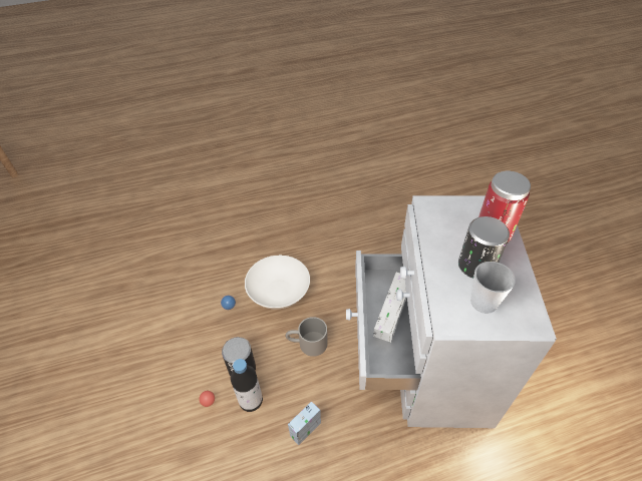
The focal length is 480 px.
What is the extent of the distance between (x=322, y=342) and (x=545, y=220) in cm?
90.3

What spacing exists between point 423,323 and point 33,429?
100.4 centimetres

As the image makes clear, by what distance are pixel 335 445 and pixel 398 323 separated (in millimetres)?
330

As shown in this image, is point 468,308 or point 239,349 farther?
point 239,349

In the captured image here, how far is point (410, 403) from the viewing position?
1100 mm

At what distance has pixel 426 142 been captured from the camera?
1920 mm

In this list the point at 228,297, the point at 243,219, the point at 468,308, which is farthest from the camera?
the point at 243,219

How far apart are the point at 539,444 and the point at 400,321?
43.7cm

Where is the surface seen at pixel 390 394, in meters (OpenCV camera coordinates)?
(0.180, 0.397, 1.227)

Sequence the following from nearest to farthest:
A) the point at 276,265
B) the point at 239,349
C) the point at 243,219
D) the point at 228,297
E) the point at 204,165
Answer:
the point at 239,349
the point at 228,297
the point at 276,265
the point at 243,219
the point at 204,165

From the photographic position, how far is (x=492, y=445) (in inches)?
44.80

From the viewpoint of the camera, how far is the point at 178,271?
1509 millimetres

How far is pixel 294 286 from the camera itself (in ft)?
4.772

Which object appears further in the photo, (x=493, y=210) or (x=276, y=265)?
(x=276, y=265)

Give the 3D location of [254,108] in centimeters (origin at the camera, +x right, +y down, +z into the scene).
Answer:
(-29.5, -58.3, 210.7)

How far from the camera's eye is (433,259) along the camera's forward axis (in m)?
0.979

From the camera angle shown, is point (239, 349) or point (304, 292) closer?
point (239, 349)

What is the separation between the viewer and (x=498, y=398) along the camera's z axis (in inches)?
40.72

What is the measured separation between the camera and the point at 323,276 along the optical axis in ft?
4.870

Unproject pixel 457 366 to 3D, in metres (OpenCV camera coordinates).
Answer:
(0.267, 0.245, 0.927)

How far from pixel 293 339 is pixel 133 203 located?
82.9 centimetres

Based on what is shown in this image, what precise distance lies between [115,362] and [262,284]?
45.8 cm

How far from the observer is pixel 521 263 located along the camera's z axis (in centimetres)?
96.7
